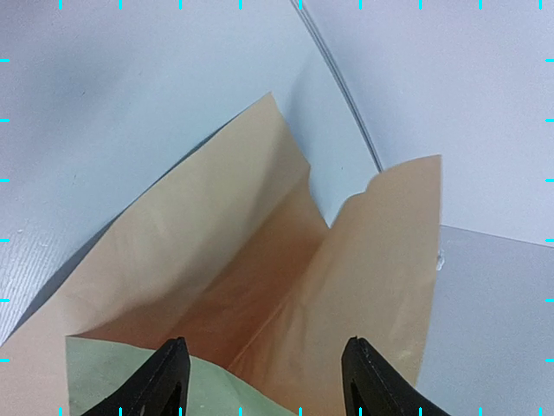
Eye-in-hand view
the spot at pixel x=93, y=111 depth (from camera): 20 cm
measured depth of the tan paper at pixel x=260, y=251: 37 cm
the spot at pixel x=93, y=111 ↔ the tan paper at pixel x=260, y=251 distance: 25 cm
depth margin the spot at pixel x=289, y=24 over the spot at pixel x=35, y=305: 17 cm
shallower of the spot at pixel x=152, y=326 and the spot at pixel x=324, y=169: the spot at pixel x=152, y=326
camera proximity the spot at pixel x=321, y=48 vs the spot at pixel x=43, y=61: the spot at pixel x=43, y=61
